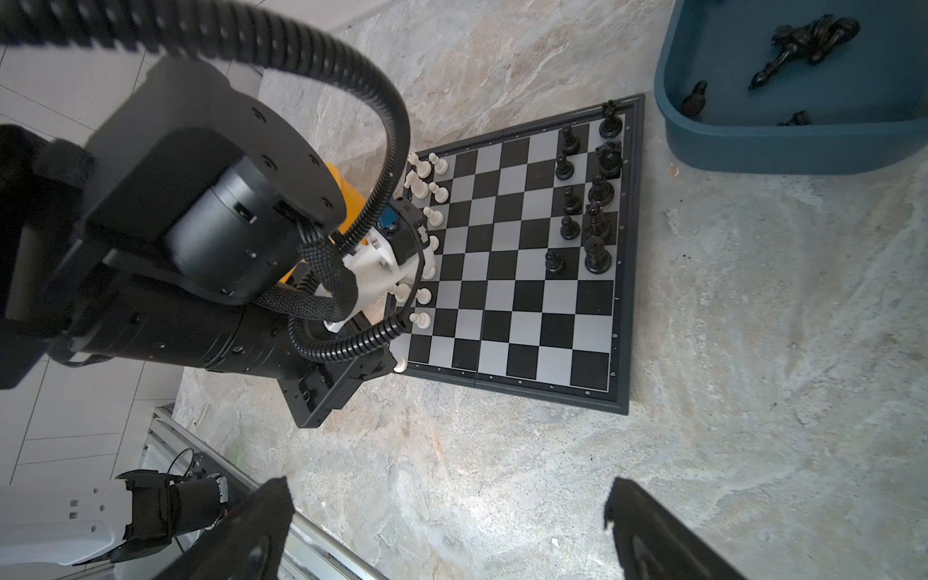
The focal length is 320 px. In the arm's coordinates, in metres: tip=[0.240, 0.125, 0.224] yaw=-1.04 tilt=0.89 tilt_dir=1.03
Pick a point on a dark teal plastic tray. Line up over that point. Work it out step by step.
Dark teal plastic tray: at (753, 145)
Where the gripper would land: (574, 441)
Error right in the image ~ 0.137 m
Error up in the image ~ 0.174 m
Image right, in the arm's axes = (cos(yaw), sin(yaw)) = (cos(-1.04), sin(-1.04)) = (0.506, -0.862)
Image up, in the arm's axes = (-sin(yaw), cos(yaw)) = (0.862, 0.506)
Move = error right * image right + error up * image up = 0.137 * (0.506, -0.862) + 0.174 * (0.862, 0.506) = (0.219, -0.030) m
New position = tip + move = (0.240, 0.125) + (0.219, -0.030) = (0.459, 0.095) m
Distance to move = sqrt(0.219**2 + (-0.030)**2) = 0.221 m
Lined up already (within 0.02 m)? 0.221 >= 0.02, so no
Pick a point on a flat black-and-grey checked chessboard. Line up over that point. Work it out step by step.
Flat black-and-grey checked chessboard: at (513, 301)
Where the gripper would land: (574, 441)
Error right in the image ~ -0.038 m
Error up in the image ~ 0.114 m
Image right, in the arm's axes = (cos(yaw), sin(yaw)) = (cos(-1.04), sin(-1.04)) = (0.506, -0.862)
Image up, in the arm's axes = (-sin(yaw), cos(yaw)) = (0.862, 0.506)
Move = error right * image right + error up * image up = -0.038 * (0.506, -0.862) + 0.114 * (0.862, 0.506) = (0.079, 0.090) m
New position = tip + move = (0.240, 0.125) + (0.079, 0.090) = (0.319, 0.215) m
Distance to move = sqrt(0.079**2 + 0.090**2) = 0.120 m
Lined up already (within 0.02 m)? 0.120 >= 0.02, so no
